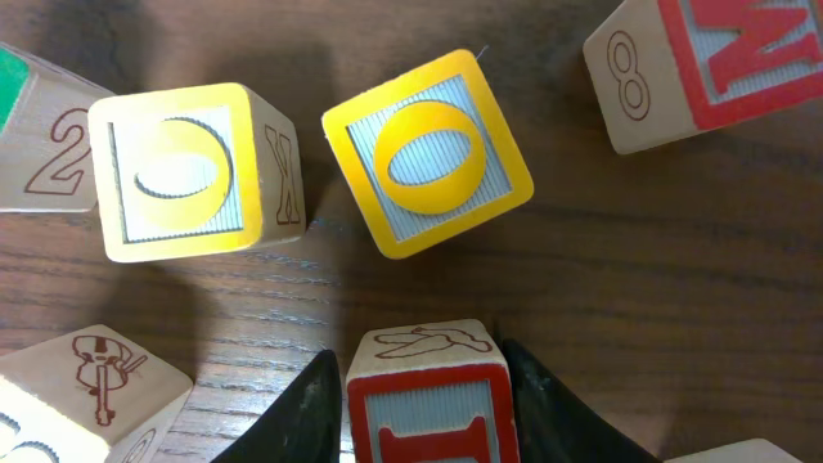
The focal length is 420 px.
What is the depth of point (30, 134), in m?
0.079
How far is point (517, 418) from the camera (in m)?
0.080
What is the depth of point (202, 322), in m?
0.104
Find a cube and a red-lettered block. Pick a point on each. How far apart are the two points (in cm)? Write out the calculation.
Cube: pixel (427, 380), depth ≈ 7.6 cm
Red-lettered block: pixel (701, 63), depth ≈ 7.1 cm
Difference across the image ≈ 7.3 cm
Depth difference = 7.6 - 7.1 = 0.5 cm
Total distance = √(difference across the image² + depth difference²) = √(7.3² + 0.5²) = 7.3 cm
